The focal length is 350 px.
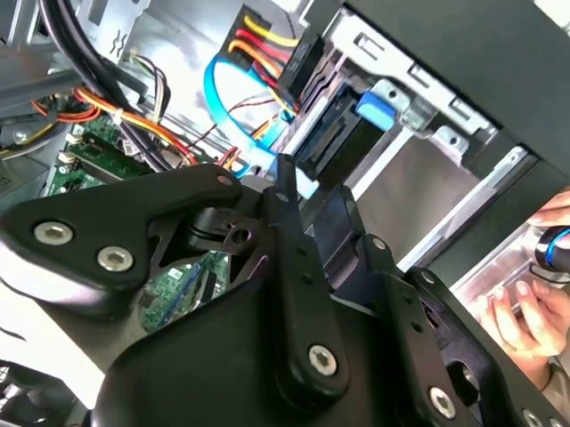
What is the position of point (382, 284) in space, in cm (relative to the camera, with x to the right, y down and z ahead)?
(2.7, 2.0, 9.7)

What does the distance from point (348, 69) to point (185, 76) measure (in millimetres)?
183

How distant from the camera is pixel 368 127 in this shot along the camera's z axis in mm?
160

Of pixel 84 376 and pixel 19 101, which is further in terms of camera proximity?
pixel 19 101

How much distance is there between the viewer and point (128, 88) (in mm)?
295

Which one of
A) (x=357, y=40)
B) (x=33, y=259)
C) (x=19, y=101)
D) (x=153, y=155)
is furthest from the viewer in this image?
(x=153, y=155)

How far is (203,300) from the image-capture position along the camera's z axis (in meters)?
0.310

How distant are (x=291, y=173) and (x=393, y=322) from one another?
6.7 cm

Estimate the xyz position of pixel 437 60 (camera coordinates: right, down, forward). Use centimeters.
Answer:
(5.6, -5.5, 12.8)

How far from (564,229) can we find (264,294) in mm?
361

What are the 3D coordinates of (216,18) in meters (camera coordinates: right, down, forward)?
(-0.053, -0.151, 0.274)

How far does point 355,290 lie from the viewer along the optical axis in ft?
0.358

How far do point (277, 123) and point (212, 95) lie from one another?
8.5cm

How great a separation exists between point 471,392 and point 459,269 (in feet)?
0.290

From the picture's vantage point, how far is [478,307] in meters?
0.407

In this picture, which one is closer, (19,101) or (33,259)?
(33,259)

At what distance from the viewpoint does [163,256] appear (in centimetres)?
10.4

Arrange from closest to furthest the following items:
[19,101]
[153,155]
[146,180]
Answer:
1. [146,180]
2. [19,101]
3. [153,155]

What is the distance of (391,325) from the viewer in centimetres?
8.4

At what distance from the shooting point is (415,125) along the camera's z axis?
0.513 ft

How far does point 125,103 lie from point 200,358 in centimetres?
20.0

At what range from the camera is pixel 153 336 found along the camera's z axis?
0.207ft

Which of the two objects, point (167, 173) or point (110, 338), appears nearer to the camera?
point (110, 338)
